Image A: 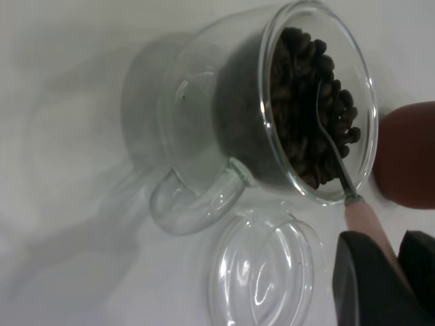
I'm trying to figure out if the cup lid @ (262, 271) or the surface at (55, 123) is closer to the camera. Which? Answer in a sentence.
The nearer one is the surface at (55, 123).
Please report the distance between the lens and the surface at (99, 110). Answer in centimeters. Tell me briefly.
Close to 20.1 centimetres.
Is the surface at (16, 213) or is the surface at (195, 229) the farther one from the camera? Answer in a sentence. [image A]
The surface at (195, 229) is further away.
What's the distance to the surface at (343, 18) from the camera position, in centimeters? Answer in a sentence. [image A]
It's 35.5 centimetres away.
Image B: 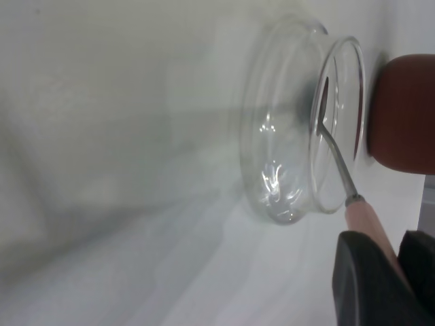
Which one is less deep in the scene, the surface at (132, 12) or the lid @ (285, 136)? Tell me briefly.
Going with the surface at (132, 12).
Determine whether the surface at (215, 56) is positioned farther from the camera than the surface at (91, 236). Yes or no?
Yes
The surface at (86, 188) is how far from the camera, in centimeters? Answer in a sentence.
The camera is 10.6 centimetres from the surface at (86, 188).
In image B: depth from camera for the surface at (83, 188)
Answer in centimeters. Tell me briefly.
About 10.5 centimetres from the camera.
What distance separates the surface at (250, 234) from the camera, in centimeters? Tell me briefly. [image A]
About 26.2 centimetres.
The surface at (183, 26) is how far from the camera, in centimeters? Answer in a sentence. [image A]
The depth is 24.1 centimetres.
